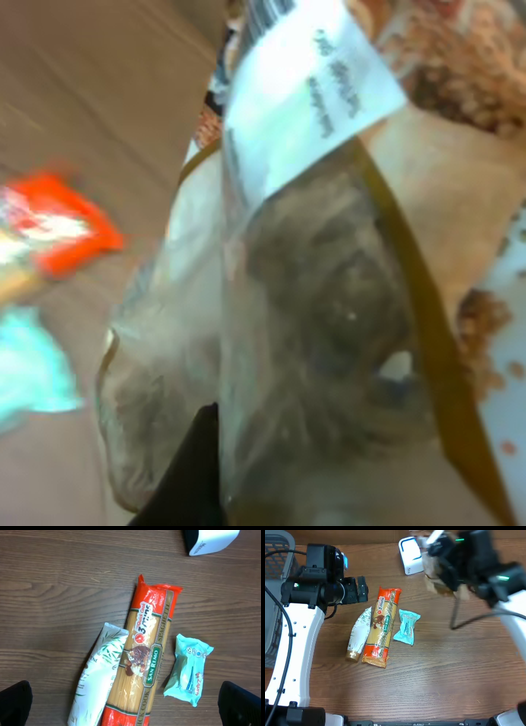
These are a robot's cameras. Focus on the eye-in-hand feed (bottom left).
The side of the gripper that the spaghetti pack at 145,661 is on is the right.
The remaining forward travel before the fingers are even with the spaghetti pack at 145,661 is 188 millimetres.
